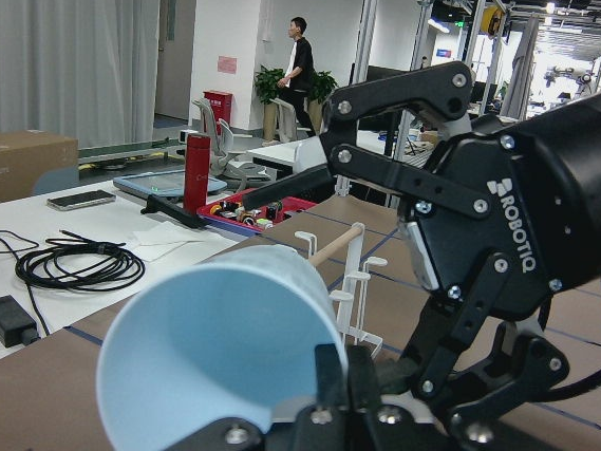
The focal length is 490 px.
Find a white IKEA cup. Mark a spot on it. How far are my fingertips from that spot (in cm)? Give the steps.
Where the fingertips would meet: at (350, 375), depth ~ 16.0 cm
White IKEA cup: at (214, 344), depth ~ 20.6 cm
Ahead = object depth - fingertip depth = 20.6 - 16.0 = 4.6 cm
Right of the fingertips ~ -5.3 cm
Down from the fingertips ~ 0.4 cm
Total distance = sqrt(ahead**2 + right**2 + down**2) = sqrt(4.6**2 + (-5.3)**2 + 0.4**2) = 7.0 cm
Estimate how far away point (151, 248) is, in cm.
112.0
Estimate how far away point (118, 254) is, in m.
1.03
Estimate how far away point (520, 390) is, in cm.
20.0
